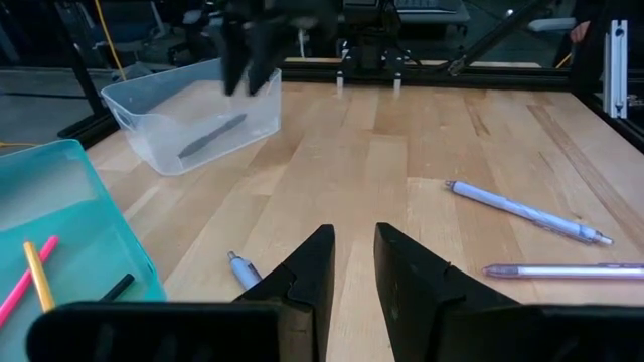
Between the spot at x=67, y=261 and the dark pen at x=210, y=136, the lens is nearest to the spot at x=67, y=261.
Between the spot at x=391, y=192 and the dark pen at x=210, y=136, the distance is 22.2 centimeters.
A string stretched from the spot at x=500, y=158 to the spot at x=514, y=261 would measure 17.0 centimeters.
